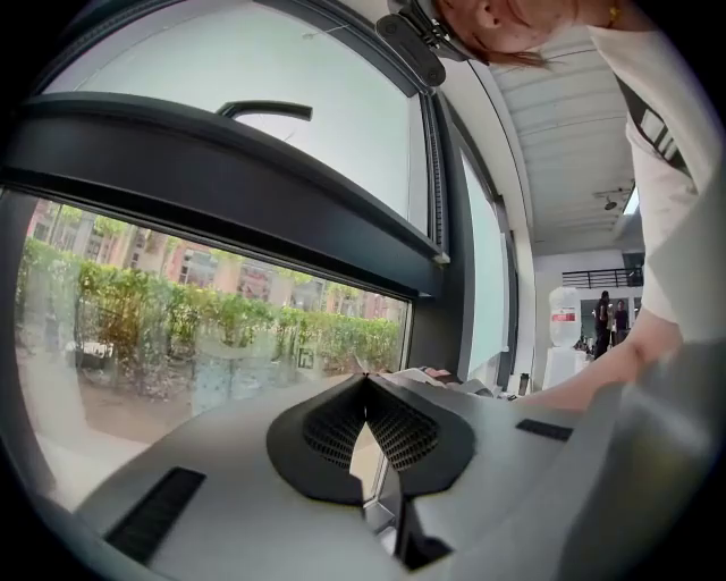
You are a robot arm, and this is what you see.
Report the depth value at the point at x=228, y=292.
around 186 millimetres
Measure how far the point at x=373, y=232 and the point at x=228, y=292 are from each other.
around 202 millimetres
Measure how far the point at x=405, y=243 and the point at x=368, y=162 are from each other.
around 209 millimetres
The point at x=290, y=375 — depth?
around 229 millimetres
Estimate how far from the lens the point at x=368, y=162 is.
around 306 millimetres
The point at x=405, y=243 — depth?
around 253 millimetres
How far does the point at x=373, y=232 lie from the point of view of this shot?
around 213 millimetres
